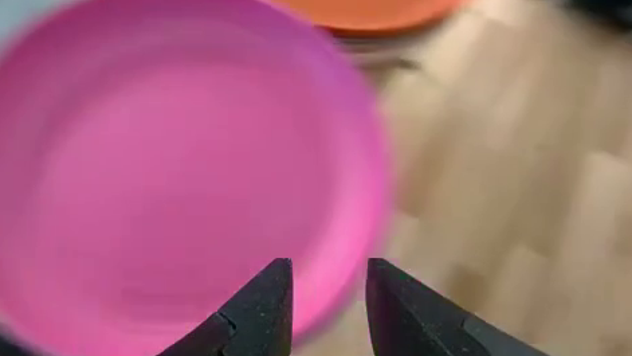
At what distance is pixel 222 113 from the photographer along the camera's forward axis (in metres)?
0.228

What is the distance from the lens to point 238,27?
0.240 meters

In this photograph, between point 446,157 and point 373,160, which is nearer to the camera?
point 373,160

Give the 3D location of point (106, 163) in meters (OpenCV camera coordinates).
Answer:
(-0.102, -0.007, 0.208)

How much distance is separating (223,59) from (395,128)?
0.810ft

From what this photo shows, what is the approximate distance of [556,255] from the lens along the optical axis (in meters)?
0.403

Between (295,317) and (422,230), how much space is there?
0.245 meters

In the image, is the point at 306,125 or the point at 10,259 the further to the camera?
the point at 306,125

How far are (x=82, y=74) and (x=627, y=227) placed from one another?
476 millimetres

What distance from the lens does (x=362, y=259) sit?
0.191 meters

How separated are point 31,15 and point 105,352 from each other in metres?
1.802

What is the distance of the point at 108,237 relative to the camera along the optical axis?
0.640 feet

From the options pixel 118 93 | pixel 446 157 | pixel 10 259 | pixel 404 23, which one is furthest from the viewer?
pixel 446 157

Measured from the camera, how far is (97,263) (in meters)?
0.189

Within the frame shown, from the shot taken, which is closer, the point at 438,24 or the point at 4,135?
the point at 4,135

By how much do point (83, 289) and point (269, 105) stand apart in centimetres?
12.7

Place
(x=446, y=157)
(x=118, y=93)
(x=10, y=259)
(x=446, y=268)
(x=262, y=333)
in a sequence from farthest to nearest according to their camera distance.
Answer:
(x=446, y=157), (x=446, y=268), (x=118, y=93), (x=10, y=259), (x=262, y=333)

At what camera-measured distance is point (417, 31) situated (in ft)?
0.873

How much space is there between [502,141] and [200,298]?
372 mm

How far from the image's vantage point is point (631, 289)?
0.396 meters

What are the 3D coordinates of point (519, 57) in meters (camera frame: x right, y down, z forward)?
(0.232, -0.137, 0.512)

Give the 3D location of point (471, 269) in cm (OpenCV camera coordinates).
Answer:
(13.8, 8.1, 38.8)

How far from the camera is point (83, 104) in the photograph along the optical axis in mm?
214
